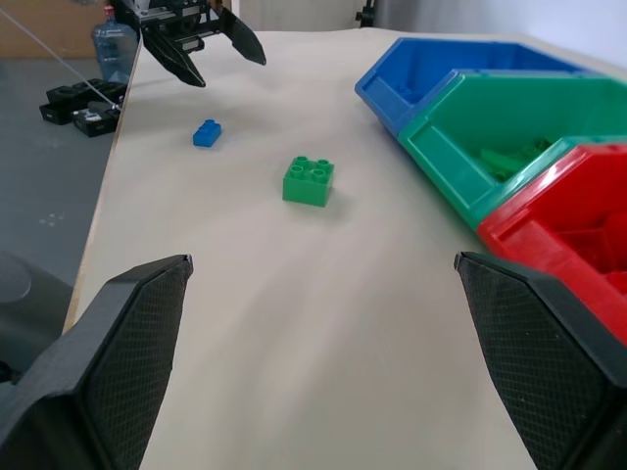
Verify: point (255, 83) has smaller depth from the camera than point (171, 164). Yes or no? no
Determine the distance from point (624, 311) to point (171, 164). ~29.6 cm
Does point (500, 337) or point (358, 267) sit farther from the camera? point (358, 267)
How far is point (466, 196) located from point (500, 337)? ~17.3 cm
